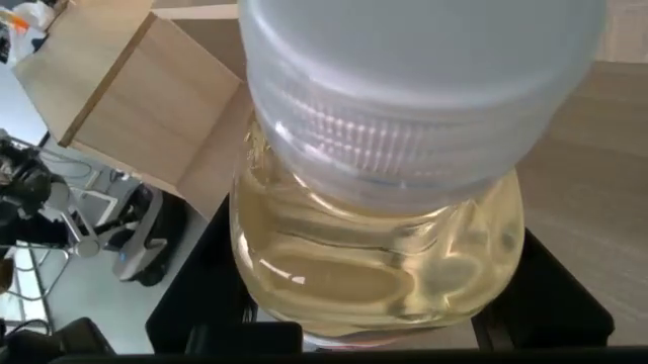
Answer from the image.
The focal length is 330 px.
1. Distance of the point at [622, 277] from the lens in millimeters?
313 mm
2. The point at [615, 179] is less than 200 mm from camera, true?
no
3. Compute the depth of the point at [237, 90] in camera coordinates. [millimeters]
863 mm
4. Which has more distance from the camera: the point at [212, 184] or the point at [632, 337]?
the point at [212, 184]
